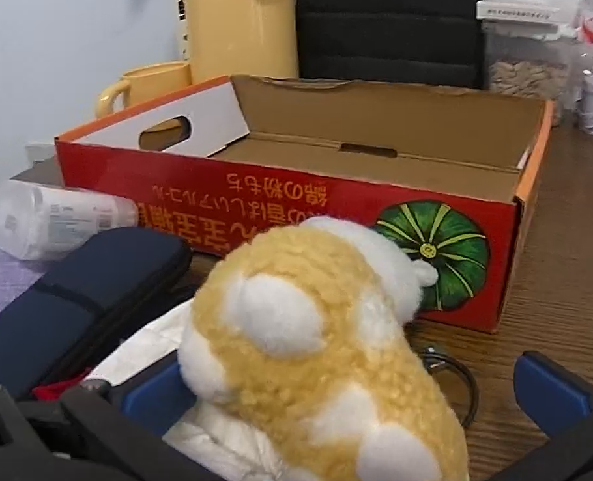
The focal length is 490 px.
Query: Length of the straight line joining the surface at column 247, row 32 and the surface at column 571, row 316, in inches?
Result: about 19 in
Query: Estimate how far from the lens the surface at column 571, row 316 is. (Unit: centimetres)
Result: about 22 cm
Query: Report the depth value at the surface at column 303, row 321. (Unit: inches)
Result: about 5 in
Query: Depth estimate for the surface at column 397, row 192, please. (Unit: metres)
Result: about 0.21 m
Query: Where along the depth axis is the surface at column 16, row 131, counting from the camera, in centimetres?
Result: about 128 cm
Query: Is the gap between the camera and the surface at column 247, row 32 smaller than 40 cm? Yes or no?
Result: no
